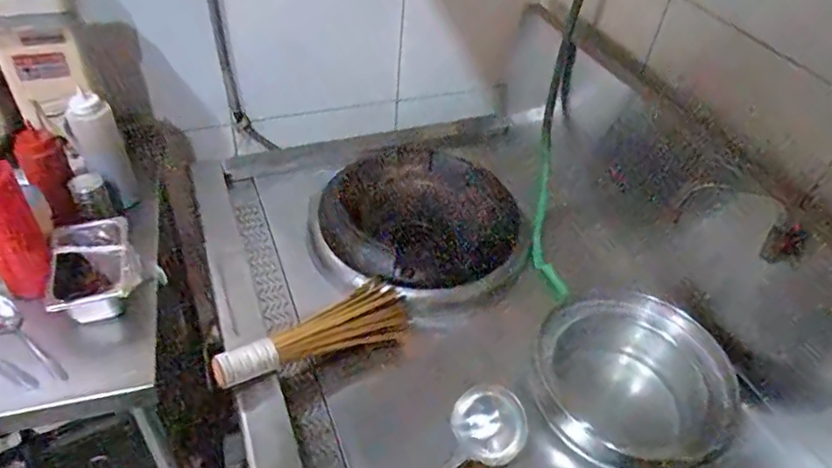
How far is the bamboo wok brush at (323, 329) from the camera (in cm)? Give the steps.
Edges: (211, 362), (405, 305)
True size parallel to the image plane ≈ 31.3 cm
Apparent size = √((405 - 211)² + (362 - 305)²) = 202 px
Focal length ≈ 580 px
Distance = focal length · true size / apparent size = 580 · 31.3 / 202 = 89.9 cm
